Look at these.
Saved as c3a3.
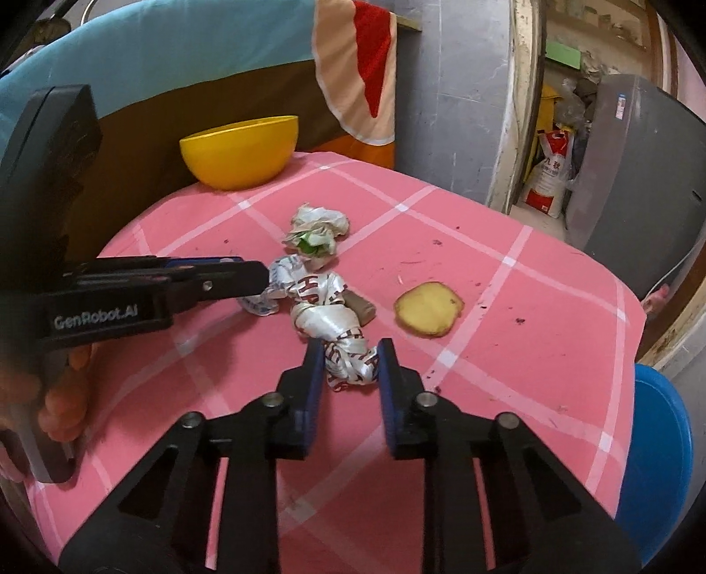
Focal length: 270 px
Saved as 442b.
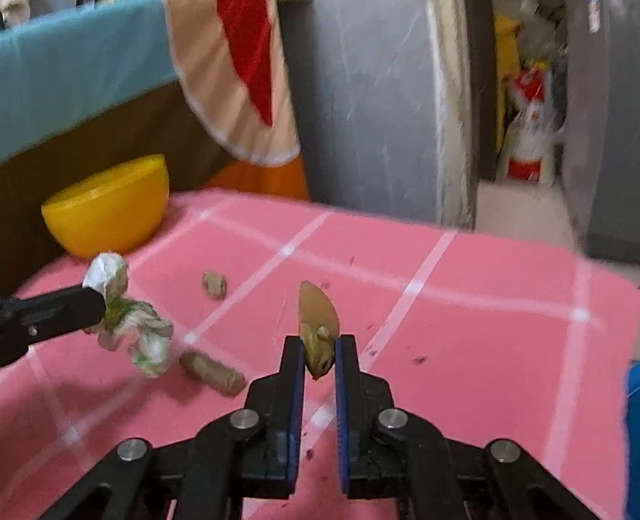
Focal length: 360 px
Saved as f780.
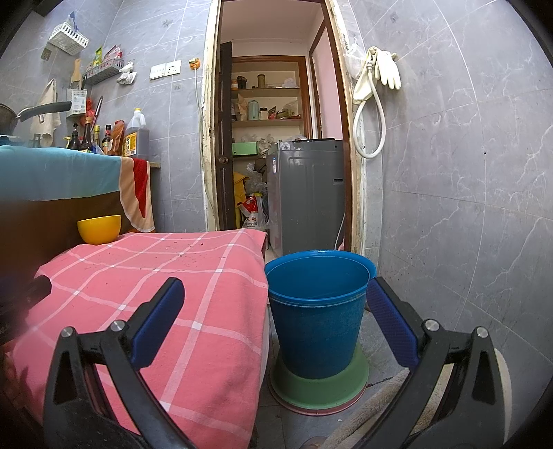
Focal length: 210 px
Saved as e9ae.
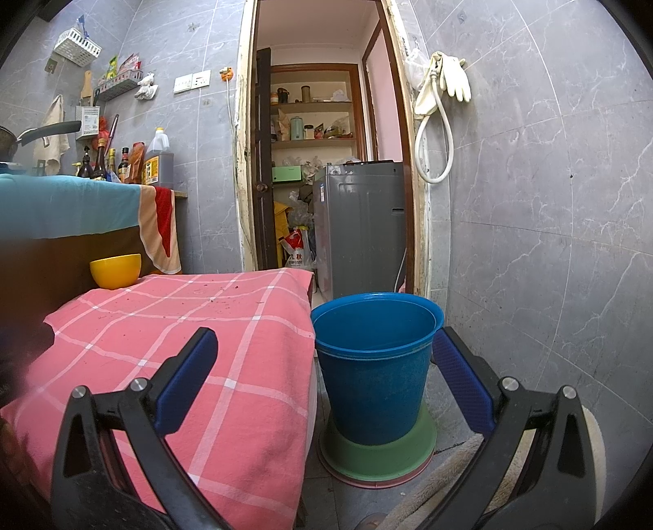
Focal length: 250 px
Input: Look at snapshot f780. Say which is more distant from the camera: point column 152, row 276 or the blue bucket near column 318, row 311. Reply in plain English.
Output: In terms of distance to the camera, between point column 152, row 276 and the blue bucket near column 318, row 311 the larger belongs to the blue bucket near column 318, row 311.
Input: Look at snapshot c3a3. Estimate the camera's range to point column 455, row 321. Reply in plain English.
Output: Point column 455, row 321 lies at roughly 146 mm from the camera.
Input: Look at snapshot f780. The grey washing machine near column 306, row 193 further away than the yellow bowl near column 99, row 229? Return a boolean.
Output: True
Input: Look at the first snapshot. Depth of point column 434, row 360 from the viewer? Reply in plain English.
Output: From the lens, point column 434, row 360 is about 129 mm away.
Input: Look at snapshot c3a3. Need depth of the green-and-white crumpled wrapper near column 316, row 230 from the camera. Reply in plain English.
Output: Seen from the camera, the green-and-white crumpled wrapper near column 316, row 230 lies at a depth of 175 mm.
